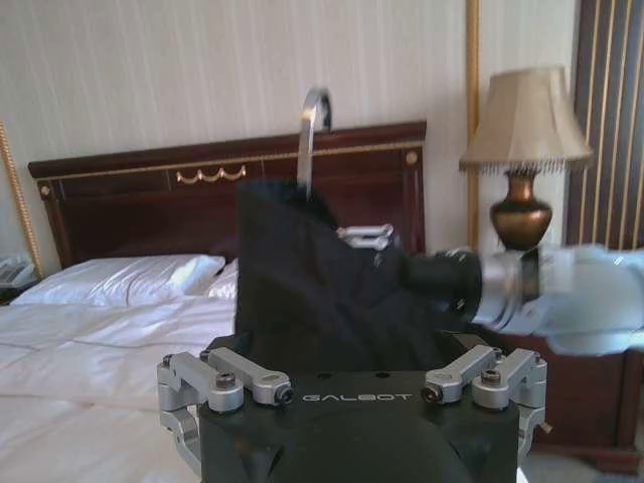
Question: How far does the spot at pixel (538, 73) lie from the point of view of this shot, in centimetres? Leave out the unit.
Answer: 125.8

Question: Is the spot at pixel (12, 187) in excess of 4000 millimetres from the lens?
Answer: Nope.

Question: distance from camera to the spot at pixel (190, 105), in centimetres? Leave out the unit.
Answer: 183.2

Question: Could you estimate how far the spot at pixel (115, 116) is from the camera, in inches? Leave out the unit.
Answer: 75.3

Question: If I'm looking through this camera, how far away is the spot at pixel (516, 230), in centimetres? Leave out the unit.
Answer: 142.5

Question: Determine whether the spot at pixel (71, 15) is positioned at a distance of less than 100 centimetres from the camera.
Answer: Nope.

